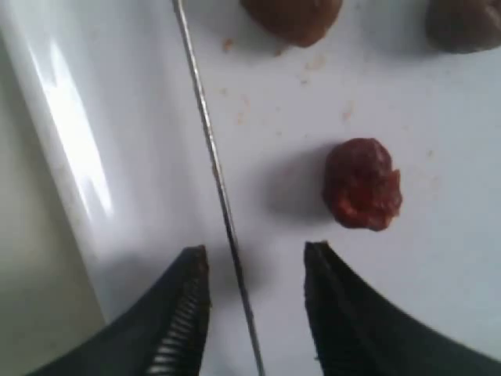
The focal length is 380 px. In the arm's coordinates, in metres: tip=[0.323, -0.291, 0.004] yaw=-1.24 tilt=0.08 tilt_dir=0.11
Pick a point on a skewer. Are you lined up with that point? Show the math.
Skewer: pixel (214, 168)
Where the gripper would land: (252, 248)
Error right in the image ≈ -0.013 m
Error up in the image ≈ 0.029 m
Image right, in the arm's axes = (cos(yaw), sin(yaw)) = (cos(-1.24), sin(-1.24)) = (0.325, -0.946)
Image up, in the arm's axes = (-sin(yaw), cos(yaw)) = (0.946, 0.325)
Move = error right × image right + error up × image up = -0.013 × (0.325, -0.946) + 0.029 × (0.946, 0.325) = (0.023, 0.022) m
Goal = tip + move = (0.323, -0.291) + (0.023, 0.022) = (0.346, -0.269) m
Length of the move = √(0.023² + 0.022²) = 0.032 m
Lined up (within 0.02 m)? 0.032 ≥ 0.02, so no
